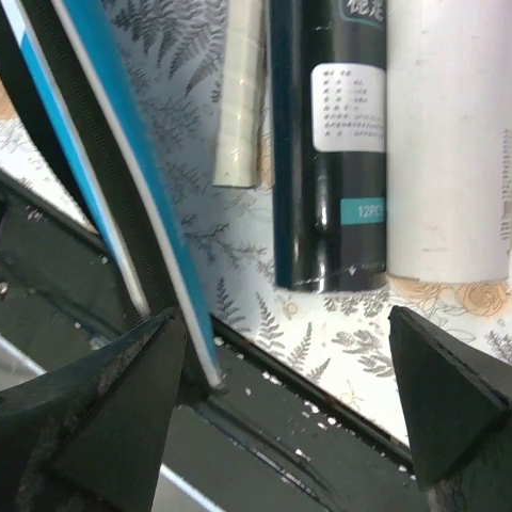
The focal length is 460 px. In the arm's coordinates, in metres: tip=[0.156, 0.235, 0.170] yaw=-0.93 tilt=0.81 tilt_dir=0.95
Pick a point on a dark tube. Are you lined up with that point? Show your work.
Dark tube: at (325, 32)
Going straight down, the gripper lands at: (347, 275)
Offset right in the picture ≈ -0.011 m
Offset up in the picture ≈ 0.124 m
Picture right, in the arm's axes = (cos(yaw), sin(yaw)) = (cos(-0.93), sin(-0.93)) = (0.598, -0.802)
Picture up, in the arm's axes = (-sin(yaw), cos(yaw)) = (0.802, 0.598)
Move = offset right × picture right + offset up × picture up = -0.011 × (0.598, -0.802) + 0.124 × (0.802, 0.598) = (0.093, 0.083) m
Goal = tip + move = (0.156, 0.235) + (0.093, 0.083) = (0.249, 0.318) m
Distance to move = √(0.093² + 0.083²) = 0.125 m
Lined up (within 0.02 m)? 0.125 ≥ 0.02, so no
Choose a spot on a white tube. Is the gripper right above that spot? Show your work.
White tube: at (451, 37)
Going straight down, the gripper lands at: (347, 275)
Offset right in the picture ≈ 0.050 m
Offset up in the picture ≈ 0.115 m
Picture right, in the arm's axes = (cos(yaw), sin(yaw)) = (cos(-0.93), sin(-0.93)) = (0.598, -0.802)
Picture up, in the arm's axes = (-sin(yaw), cos(yaw)) = (0.802, 0.598)
Move = offset right × picture right + offset up × picture up = 0.050 × (0.598, -0.802) + 0.115 × (0.802, 0.598) = (0.122, 0.029) m
Goal = tip + move = (0.156, 0.235) + (0.122, 0.029) = (0.278, 0.264) m
Distance to move = √(0.122² + 0.029²) = 0.125 m
Lined up (within 0.02 m)? 0.125 ≥ 0.02, so no
